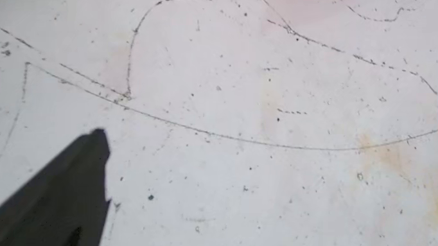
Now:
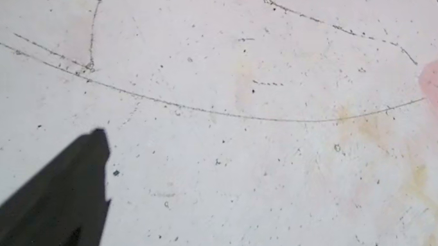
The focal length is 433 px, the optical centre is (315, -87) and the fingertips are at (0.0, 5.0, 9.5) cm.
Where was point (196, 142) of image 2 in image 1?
[225, 169]
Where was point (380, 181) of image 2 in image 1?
[403, 211]
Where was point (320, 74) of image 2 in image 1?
[342, 103]
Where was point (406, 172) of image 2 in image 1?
[429, 202]
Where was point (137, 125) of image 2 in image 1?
[170, 151]
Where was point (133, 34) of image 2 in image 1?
[166, 64]
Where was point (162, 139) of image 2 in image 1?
[193, 165]
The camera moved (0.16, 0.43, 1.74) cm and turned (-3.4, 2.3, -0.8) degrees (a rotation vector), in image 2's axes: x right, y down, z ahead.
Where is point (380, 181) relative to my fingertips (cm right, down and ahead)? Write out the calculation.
Match in image 1: (403, 211)
Lens distortion: small
Without the rotation = (403, 211) rotated by (3.4, -2.3, 0.8) degrees = (378, 174)
Shift in y = 174 - 181 = -7 px, too small to triangulate
Estimated depth: about 29.6 cm
Right of the camera: about 4.5 cm
Down from the camera: about 17.2 cm
From the fingertips = (right, down, depth) - fingertips = (4.5, 17.2, 29.6) - (0.0, 5.0, 9.5) = (4.5, 12.2, 20.1) cm
Between the fingers? no
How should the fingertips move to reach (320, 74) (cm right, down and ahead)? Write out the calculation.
Match in image 1: (342, 103)
Lens distortion: small
Without the rotation = (342, 103) rotated by (3.4, -2.3, 0.8) degrees = (322, 73)
Shift in x = 322 - 320 = 2 px, too small to triangulate
Estimated depth: about 29.7 cm
Right of the camera: about 0.4 cm
Down from the camera: about 10.4 cm
From the fingertips = (right, down, depth) - fingertips = (0.4, 10.4, 29.7) - (0.0, 5.0, 9.5) = (0.4, 5.4, 20.2) cm
Between the fingers? no
